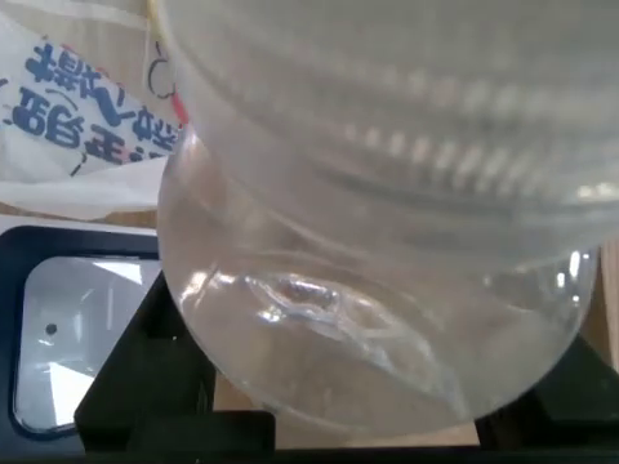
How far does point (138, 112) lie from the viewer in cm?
26.1

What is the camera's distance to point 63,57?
0.729 feet

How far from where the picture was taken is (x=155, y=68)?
0.915ft

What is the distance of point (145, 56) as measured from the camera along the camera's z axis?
0.891 ft
